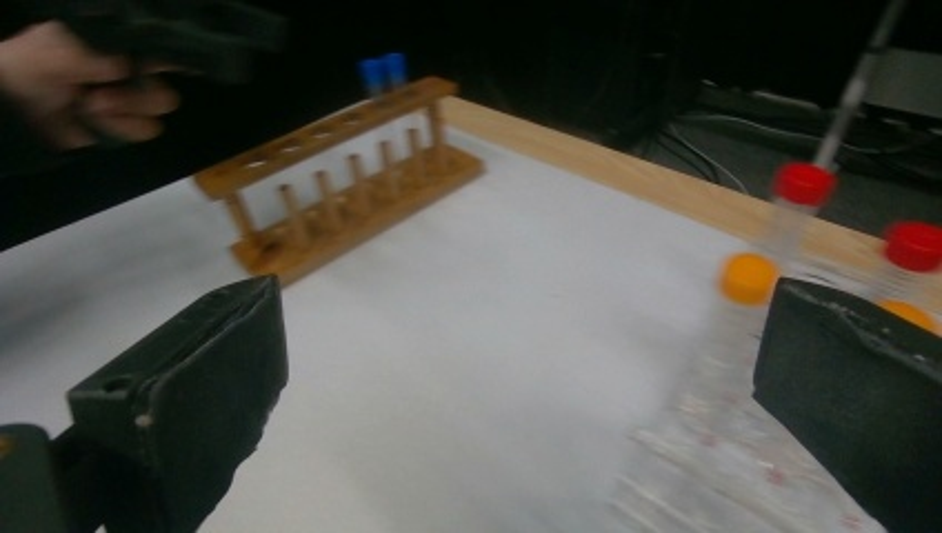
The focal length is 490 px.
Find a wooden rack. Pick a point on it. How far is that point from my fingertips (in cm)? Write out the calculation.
Where the fingertips would meet: pixel (508, 294), depth ≈ 11.2 cm
Wooden rack: pixel (285, 249), depth ≈ 39.5 cm
Forward = object depth − fingertip depth = 39.5 − 11.2 = 28.3 cm
Right of the fingertips ≈ -16.0 cm
Down from the fingertips ≈ -2.0 cm
Distance = √(forward² + right² + down²) = √(28.3² + (-16.0)² + (-2.0)²) = 32.6 cm
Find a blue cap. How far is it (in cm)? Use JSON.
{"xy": [372, 65], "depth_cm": 40.6}
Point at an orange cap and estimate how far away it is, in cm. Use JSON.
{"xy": [749, 272], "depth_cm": 18.9}
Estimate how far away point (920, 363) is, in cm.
6.1
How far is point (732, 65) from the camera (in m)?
1.947
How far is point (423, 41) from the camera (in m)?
1.337
